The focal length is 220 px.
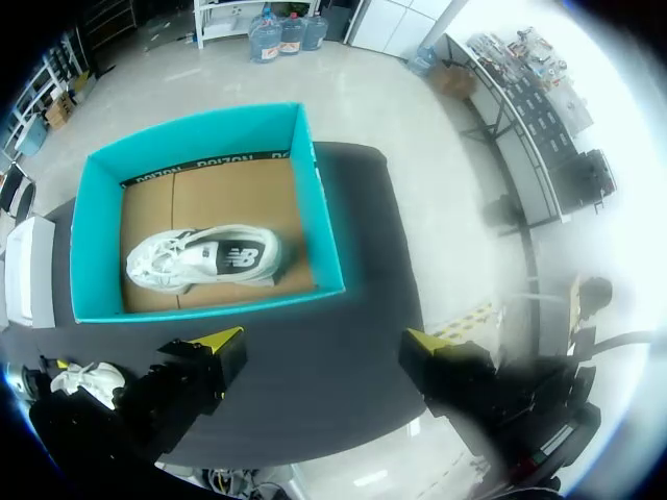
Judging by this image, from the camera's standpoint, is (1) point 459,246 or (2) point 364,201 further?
(1) point 459,246

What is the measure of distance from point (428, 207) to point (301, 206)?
1.348 meters

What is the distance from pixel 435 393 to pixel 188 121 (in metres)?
0.401

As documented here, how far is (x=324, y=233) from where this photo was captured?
0.274 metres

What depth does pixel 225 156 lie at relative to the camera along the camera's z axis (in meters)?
0.365

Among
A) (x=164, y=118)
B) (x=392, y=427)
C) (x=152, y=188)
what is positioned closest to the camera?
(x=152, y=188)

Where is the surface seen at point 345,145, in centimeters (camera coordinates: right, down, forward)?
(4.3, -24.4, 46.5)

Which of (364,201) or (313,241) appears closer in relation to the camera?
(313,241)

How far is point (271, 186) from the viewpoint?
0.400m

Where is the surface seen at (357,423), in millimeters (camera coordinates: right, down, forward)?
(66, 368, 361)

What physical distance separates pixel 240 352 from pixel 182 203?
0.377 metres

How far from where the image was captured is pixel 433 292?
134.1 cm

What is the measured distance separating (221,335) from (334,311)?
1.051ft

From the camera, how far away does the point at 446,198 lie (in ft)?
4.988

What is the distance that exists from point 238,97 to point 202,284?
1583mm

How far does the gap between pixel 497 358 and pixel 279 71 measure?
10.679ft

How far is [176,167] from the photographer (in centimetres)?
34.0

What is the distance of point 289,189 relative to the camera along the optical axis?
16.04 inches

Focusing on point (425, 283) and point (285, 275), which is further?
point (425, 283)

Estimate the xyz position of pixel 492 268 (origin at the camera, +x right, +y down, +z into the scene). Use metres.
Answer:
(1.467, 0.151, 1.545)

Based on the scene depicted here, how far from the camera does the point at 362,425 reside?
0.362 metres

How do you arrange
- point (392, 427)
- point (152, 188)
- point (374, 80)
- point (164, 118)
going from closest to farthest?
point (152, 188), point (392, 427), point (164, 118), point (374, 80)

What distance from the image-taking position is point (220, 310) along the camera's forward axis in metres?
0.213
